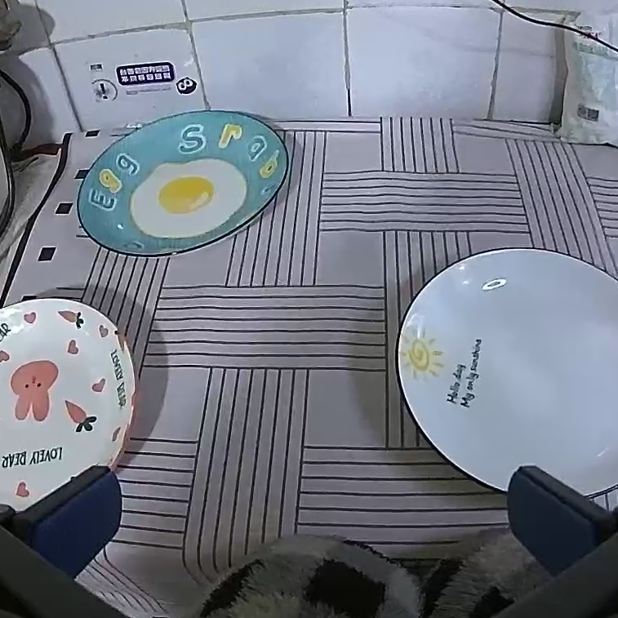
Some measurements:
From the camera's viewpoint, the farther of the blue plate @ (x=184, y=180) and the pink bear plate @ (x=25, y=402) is the blue plate.
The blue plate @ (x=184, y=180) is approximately 19.8 centimetres in width.
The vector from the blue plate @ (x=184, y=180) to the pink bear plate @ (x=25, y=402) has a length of 25.7 centimetres.
